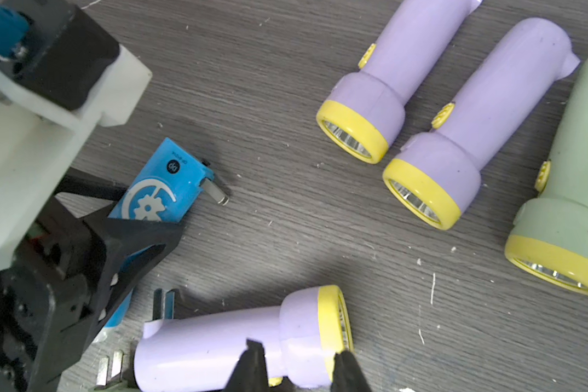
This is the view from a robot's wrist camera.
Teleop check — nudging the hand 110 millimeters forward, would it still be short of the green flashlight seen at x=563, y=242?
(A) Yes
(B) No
B
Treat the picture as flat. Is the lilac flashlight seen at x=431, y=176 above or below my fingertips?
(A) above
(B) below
A
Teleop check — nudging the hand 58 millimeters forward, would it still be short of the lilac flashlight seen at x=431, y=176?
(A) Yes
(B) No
A
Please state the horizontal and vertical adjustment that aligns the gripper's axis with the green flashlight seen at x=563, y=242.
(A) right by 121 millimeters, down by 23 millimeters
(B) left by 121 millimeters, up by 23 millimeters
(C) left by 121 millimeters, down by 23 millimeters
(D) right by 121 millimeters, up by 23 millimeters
A
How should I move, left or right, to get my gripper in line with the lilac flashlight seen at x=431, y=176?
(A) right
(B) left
A
